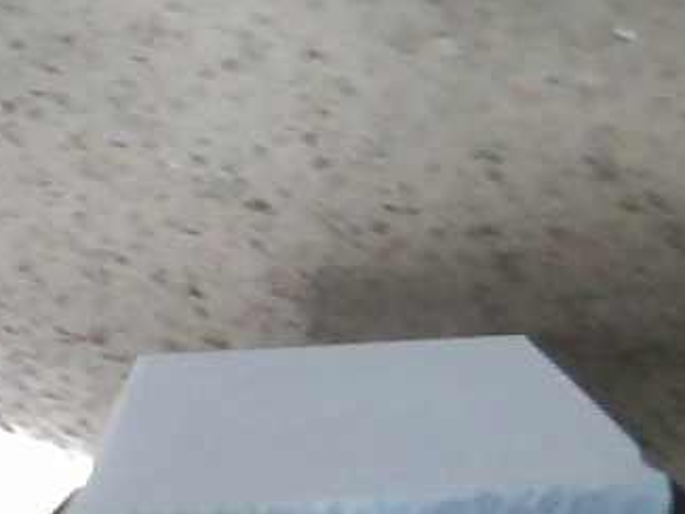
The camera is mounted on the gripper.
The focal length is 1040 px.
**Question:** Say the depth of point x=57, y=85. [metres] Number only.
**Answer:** 0.206

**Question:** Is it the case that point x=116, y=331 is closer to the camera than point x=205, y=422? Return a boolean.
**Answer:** False

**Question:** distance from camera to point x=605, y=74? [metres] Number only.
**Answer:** 0.203

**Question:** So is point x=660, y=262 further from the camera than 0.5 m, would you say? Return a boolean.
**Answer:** False

